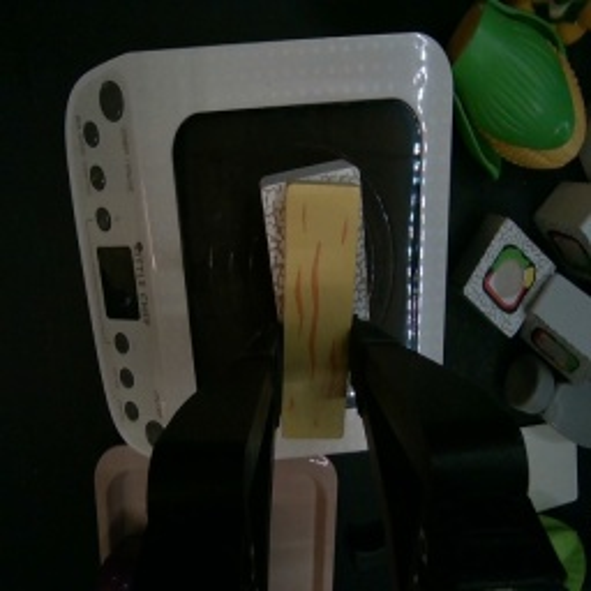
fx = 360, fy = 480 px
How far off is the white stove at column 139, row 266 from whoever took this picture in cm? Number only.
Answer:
17.9
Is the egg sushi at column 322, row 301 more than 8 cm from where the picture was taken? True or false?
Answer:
true
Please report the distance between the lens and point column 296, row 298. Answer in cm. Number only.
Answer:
12.6
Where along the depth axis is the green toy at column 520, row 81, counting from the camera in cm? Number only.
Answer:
15.7
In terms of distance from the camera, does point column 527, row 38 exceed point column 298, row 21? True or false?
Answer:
false
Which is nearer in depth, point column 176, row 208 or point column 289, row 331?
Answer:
point column 289, row 331
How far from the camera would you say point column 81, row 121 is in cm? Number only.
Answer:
17.0
